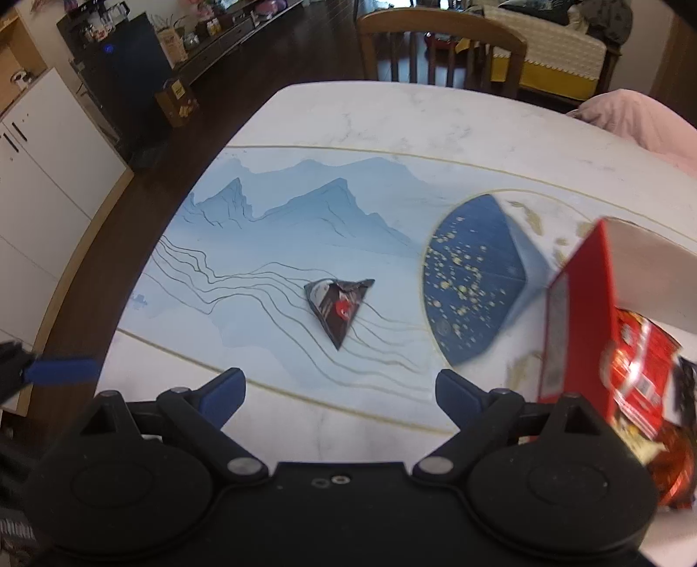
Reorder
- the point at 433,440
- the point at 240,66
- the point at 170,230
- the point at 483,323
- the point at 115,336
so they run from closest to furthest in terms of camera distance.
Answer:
the point at 433,440
the point at 483,323
the point at 115,336
the point at 170,230
the point at 240,66

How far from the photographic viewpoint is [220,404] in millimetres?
104

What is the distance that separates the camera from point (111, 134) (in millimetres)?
1481

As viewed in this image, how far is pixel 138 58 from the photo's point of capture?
4.309 feet

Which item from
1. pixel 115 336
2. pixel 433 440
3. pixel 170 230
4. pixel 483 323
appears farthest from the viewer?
pixel 170 230

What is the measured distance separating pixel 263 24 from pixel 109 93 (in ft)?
6.432

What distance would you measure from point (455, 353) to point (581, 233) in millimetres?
210

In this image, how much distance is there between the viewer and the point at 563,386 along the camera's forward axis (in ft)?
0.609

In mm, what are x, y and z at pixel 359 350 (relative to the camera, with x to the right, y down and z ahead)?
(14, 44, 270)

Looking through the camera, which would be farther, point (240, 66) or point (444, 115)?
point (240, 66)

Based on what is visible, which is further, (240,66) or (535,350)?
(240,66)

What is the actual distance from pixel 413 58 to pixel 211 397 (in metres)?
2.540

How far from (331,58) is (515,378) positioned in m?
2.558

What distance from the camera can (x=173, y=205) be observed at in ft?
4.772

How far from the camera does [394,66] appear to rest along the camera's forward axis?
6.139ft

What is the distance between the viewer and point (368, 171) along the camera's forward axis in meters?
0.355

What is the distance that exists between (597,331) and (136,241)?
1.752 metres

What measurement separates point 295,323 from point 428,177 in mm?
217

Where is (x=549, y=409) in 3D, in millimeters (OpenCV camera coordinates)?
(61, 33, 77)

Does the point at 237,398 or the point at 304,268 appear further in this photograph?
the point at 304,268

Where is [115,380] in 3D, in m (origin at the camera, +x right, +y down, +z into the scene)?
(-0.252, 0.092, 0.286)

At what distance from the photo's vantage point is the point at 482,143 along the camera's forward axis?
35.6 cm

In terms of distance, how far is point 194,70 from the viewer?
1823 mm
